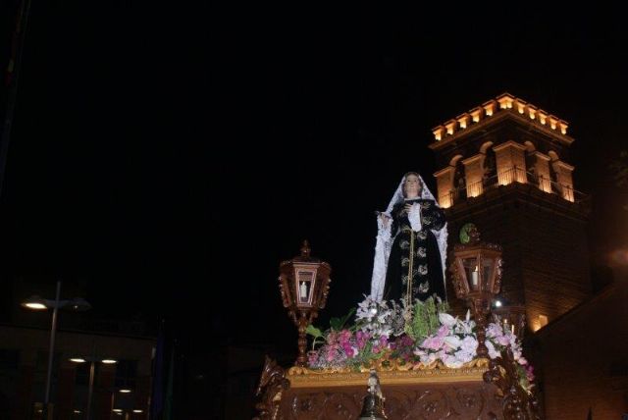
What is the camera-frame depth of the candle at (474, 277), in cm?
882.0
